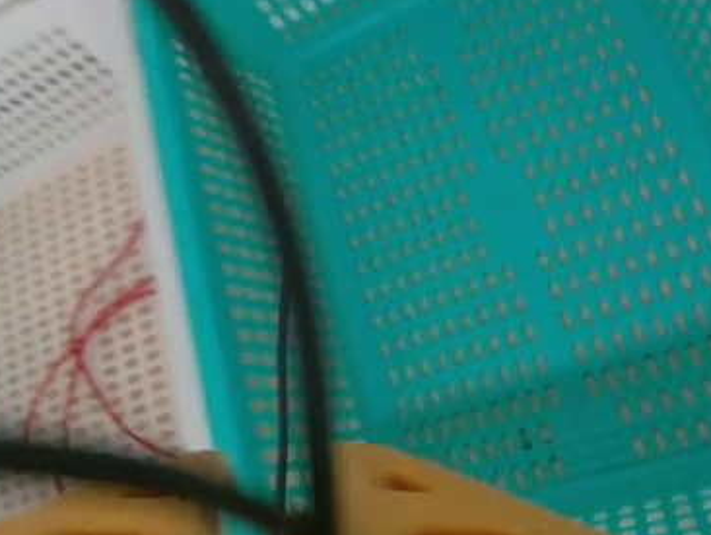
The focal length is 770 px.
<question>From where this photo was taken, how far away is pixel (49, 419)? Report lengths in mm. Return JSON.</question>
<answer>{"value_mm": 473}</answer>
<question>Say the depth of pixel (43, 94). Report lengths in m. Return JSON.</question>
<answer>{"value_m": 0.463}</answer>
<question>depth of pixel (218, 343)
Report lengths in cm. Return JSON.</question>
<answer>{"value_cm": 32.4}</answer>
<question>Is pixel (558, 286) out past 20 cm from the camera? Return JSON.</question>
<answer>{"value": true}</answer>
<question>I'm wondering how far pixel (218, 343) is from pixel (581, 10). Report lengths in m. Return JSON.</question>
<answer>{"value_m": 0.252}</answer>
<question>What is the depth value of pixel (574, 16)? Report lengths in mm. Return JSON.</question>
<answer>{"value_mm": 400}</answer>
